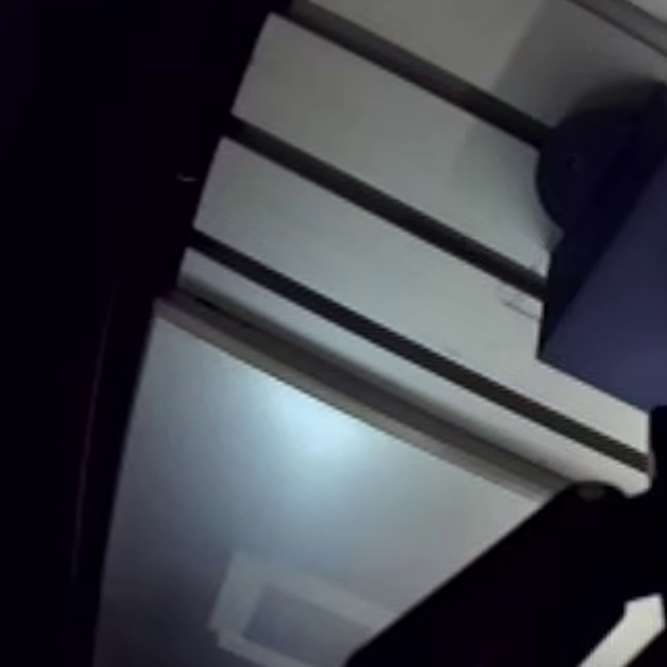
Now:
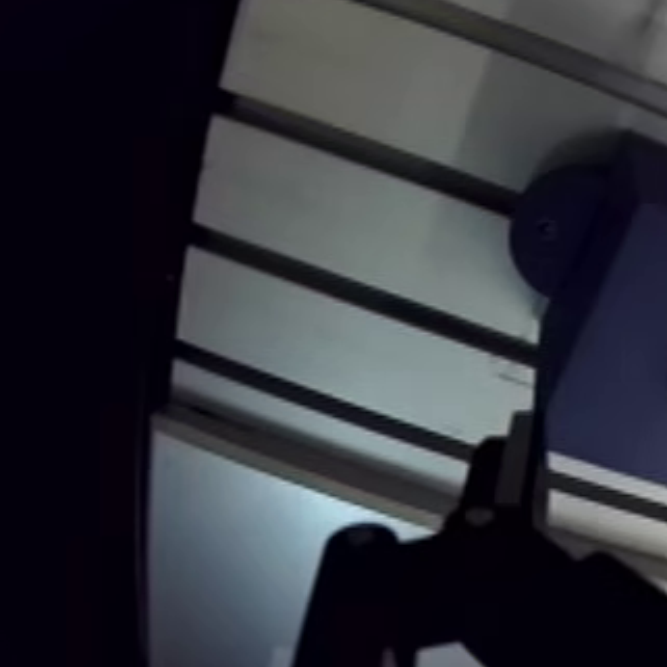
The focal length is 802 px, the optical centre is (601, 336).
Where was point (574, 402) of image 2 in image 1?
[587, 324]
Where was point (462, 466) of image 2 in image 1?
[452, 388]
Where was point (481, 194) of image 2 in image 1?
[514, 123]
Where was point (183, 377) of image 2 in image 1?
[193, 266]
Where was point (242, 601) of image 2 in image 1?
[212, 499]
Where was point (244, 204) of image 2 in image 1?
[284, 103]
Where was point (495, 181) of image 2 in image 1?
[530, 114]
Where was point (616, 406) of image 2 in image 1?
[625, 334]
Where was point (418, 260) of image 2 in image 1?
[444, 180]
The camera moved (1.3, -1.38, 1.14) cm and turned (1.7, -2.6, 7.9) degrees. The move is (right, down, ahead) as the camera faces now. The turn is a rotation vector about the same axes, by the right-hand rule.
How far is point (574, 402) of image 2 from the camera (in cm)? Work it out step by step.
In image 1: (587, 324)
Lens distortion: small
Without the rotation = (587, 324) rotated by (-1.7, 2.6, -7.9) degrees = (623, 347)
Disparity in y = 347 − 402 = -55 px
Pixels from centre = 347 − 336 = 11 px
Depth = (focal length × move down − pixels from centre × move ahead) ÷ disparity = (802 × (-1.38) − 11 × 1.14) ÷ (-55) = (-1106.76 − 12.54) ÷ (-55) = -1119.3 ÷ (-55) = 20.4 cm
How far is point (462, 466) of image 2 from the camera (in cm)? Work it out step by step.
In image 1: (452, 388)
Lens distortion: small
Without the rotation = (452, 388) rotated by (-1.7, 2.6, -7.9) degrees = (499, 429)
Disparity in x = 499 − 462 = 37 px
Pixels from centre = 499 − 601 = -102 px
Depth = (focal length × move right − pixels from centre × move ahead) ÷ disparity = (802 × 1.3 − (-102) × 1.14) ÷ 37 = (1042.6 − (-116.28)) ÷ 37 = 1158.88 ÷ 37 = 31.3 cm
